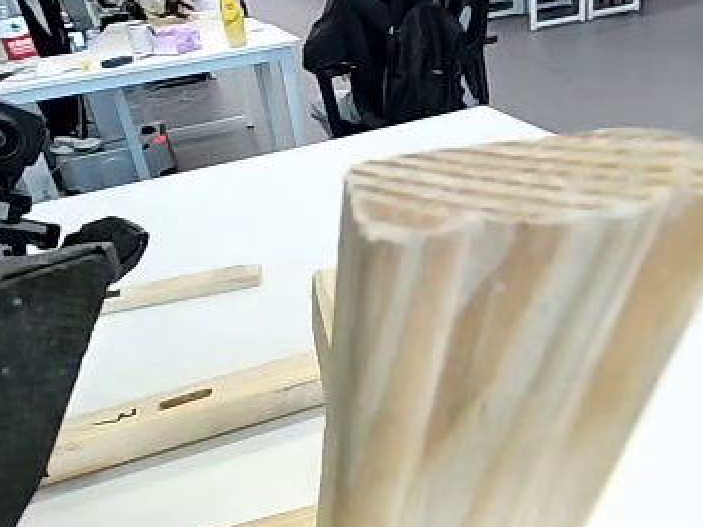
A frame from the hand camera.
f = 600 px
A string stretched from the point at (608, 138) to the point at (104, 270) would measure 7.4 centimetres.
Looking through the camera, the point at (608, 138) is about 6.8 centimetres away.
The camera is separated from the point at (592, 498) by 7.5 centimetres.
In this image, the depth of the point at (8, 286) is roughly 7.6 centimetres.
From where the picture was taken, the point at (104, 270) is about 9.5 centimetres away.
